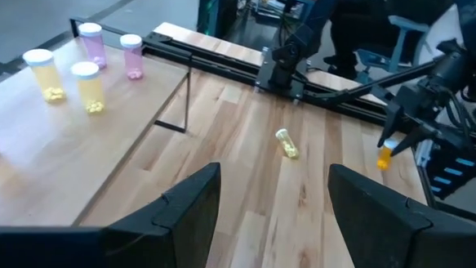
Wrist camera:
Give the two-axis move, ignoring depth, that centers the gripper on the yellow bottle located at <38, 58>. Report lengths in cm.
left by 25.7 cm; up by 3.1 cm

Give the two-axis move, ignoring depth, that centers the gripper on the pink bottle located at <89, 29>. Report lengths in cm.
left by 23.9 cm; up by 6.3 cm

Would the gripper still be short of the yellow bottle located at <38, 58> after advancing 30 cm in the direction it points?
no

